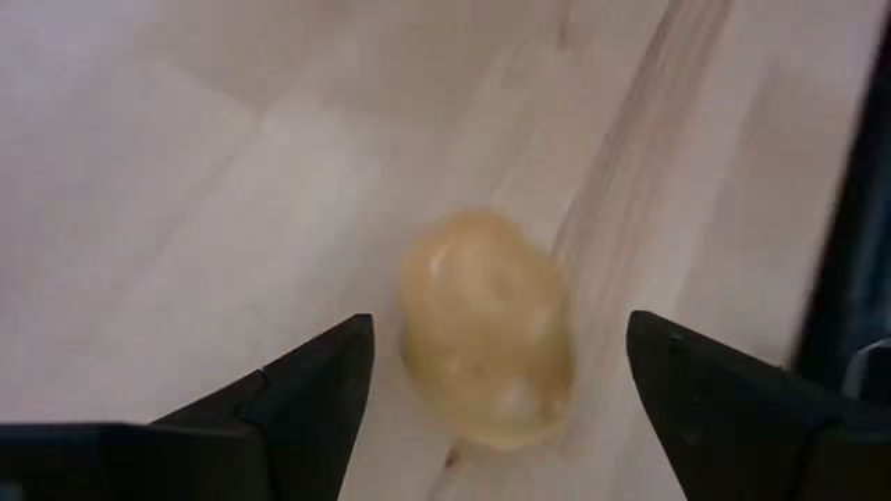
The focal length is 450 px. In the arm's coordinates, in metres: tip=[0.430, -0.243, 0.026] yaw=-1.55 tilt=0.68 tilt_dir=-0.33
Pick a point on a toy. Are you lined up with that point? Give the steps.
Toy: at (486, 327)
Where the gripper would land, going straight down: (491, 333)
Gap right in the picture ≈ -0.004 m
Gap up in the picture ≈ 0.000 m
Picture right, in the arm's axes = (cos(yaw), sin(yaw)) = (cos(-1.55), sin(-1.55)) = (0.021, -1.000)
Picture up, in the arm's axes = (-sin(yaw), cos(yaw)) = (1.000, 0.021)
Move = gap right · picture right + gap up · picture up = -0.004 · (0.021, -1.000) + 0.000 · (1.000, 0.021) = (0.000, 0.004) m
Goal = tip + move = (0.430, -0.243) + (0.000, 0.004) = (0.430, -0.239) m
Length of the move = √(0.000² + 0.004²) = 0.004 m
Lined up (within 0.02 m)? 0.004 < 0.02, so yes
